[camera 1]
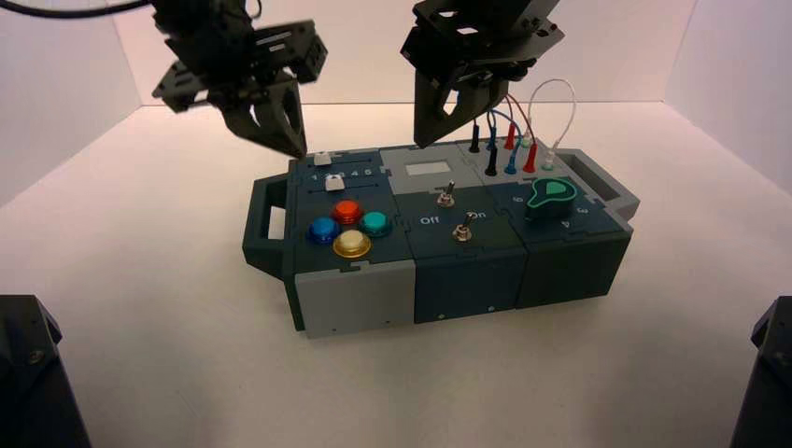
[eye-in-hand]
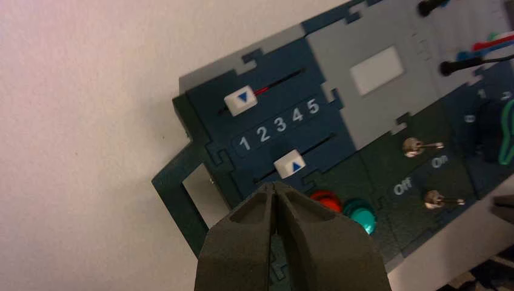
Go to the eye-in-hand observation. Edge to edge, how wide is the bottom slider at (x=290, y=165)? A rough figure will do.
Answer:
About 0.02 meters.
